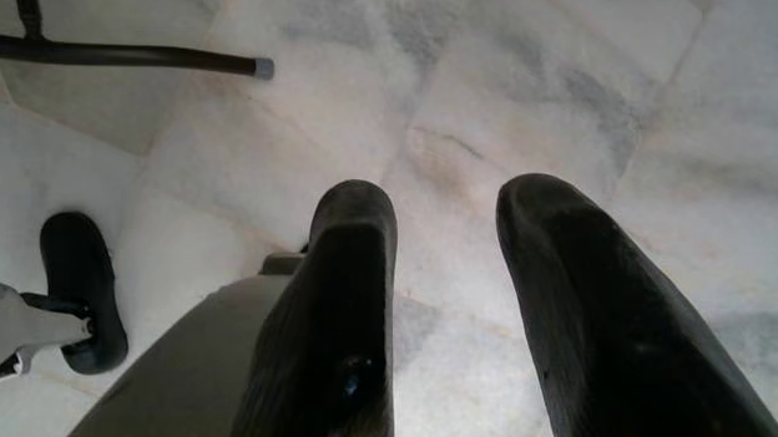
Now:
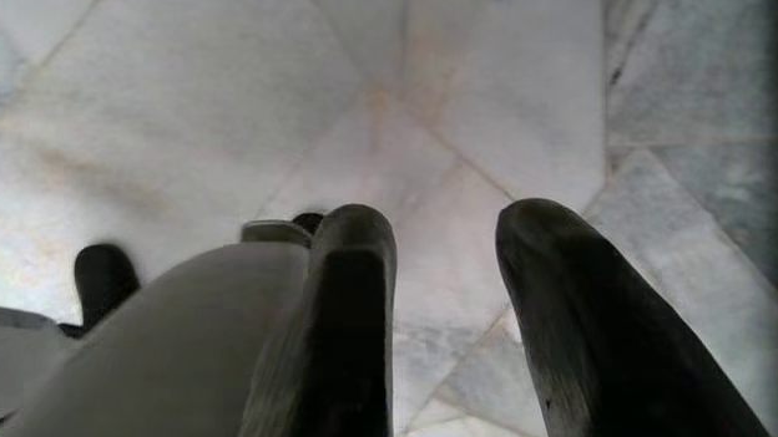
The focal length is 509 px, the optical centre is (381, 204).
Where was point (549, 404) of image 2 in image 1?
on the gripper
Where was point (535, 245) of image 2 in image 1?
on the gripper
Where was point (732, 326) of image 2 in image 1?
out of view
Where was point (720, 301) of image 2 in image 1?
out of view
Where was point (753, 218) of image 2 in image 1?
out of view
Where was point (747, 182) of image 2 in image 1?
out of view
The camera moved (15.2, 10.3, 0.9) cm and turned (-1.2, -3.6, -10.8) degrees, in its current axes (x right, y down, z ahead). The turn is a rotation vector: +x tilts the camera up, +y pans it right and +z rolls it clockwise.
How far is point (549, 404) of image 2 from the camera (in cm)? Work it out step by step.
Same point in image 1: it moves with the camera, so can't triangulate
Depth ≈ 7.6 cm
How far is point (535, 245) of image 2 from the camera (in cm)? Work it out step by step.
Same point in image 1: it moves with the camera, so can't triangulate
Depth ≈ 8.1 cm
